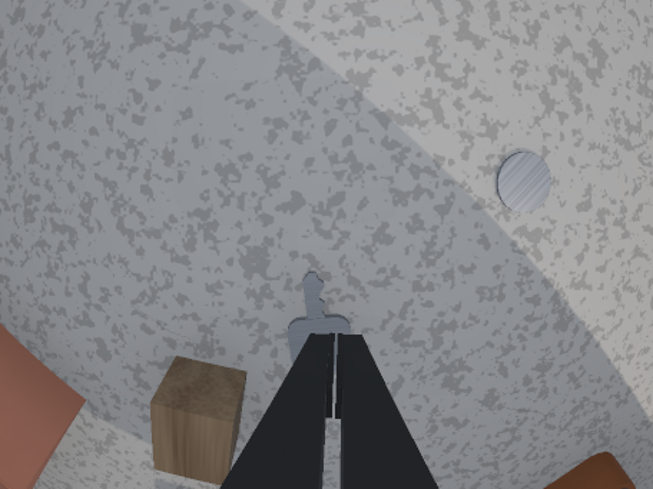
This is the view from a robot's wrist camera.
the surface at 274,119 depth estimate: 5.7 inches
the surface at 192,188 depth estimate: 6.0 inches
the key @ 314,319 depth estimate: 6.5 inches
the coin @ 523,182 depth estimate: 5.9 inches
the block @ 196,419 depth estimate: 5.6 inches
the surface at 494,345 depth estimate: 6.8 inches
